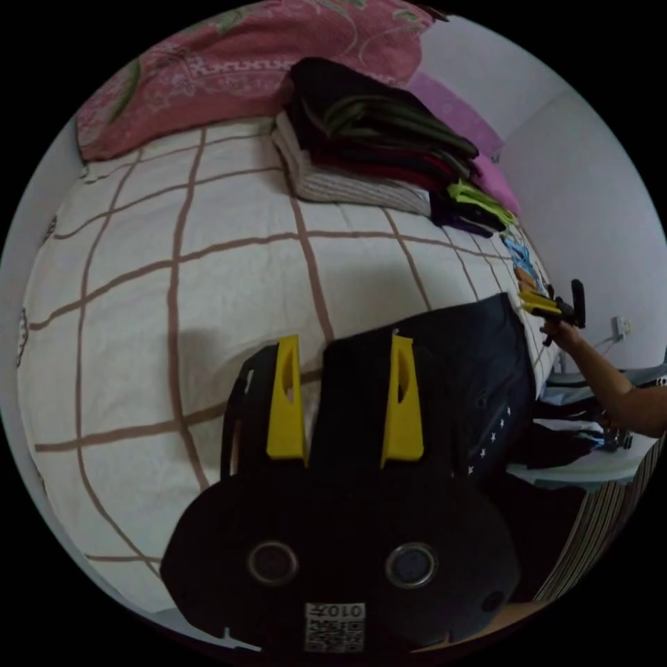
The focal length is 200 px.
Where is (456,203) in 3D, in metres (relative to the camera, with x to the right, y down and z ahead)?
(0.264, -0.305, 0.325)

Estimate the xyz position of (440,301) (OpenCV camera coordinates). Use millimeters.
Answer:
(176, -66, 307)

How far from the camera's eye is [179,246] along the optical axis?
0.617 ft

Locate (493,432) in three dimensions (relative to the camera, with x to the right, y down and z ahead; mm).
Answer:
(294, 175, 274)

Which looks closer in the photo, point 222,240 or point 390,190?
point 222,240

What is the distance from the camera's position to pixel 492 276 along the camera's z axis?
0.429 m

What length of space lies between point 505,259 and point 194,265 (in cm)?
88.9

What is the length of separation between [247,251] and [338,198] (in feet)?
0.603

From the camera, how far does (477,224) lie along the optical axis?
0.406 meters

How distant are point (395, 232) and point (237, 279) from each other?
0.280 metres

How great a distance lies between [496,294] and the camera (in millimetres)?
400

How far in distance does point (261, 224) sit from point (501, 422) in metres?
0.548

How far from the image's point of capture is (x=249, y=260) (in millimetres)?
216

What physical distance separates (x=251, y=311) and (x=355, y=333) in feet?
0.406

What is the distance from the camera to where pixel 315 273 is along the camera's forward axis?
24.2 cm

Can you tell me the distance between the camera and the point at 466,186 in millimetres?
285

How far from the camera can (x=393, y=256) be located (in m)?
0.297

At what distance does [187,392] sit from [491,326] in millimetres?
523

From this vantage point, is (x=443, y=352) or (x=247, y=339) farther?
(x=443, y=352)

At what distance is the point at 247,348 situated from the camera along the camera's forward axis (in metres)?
0.191

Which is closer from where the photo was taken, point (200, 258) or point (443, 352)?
point (200, 258)
